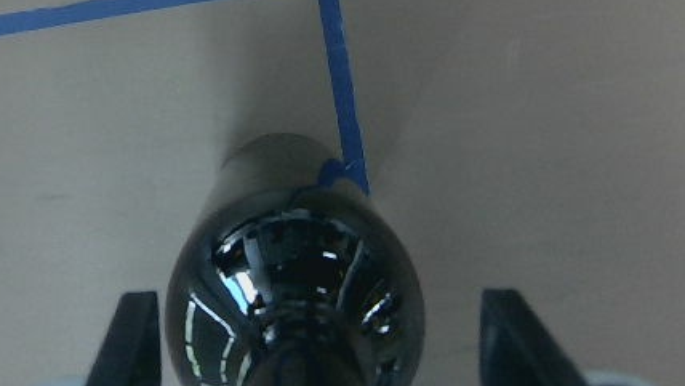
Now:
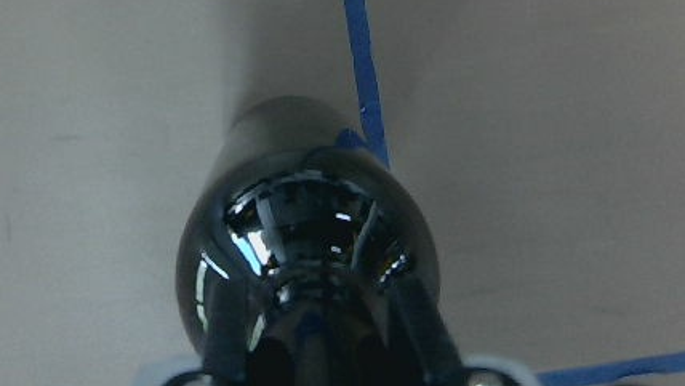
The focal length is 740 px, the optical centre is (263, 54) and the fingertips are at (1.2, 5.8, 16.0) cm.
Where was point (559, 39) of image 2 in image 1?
[538, 97]
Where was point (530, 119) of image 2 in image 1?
[512, 174]
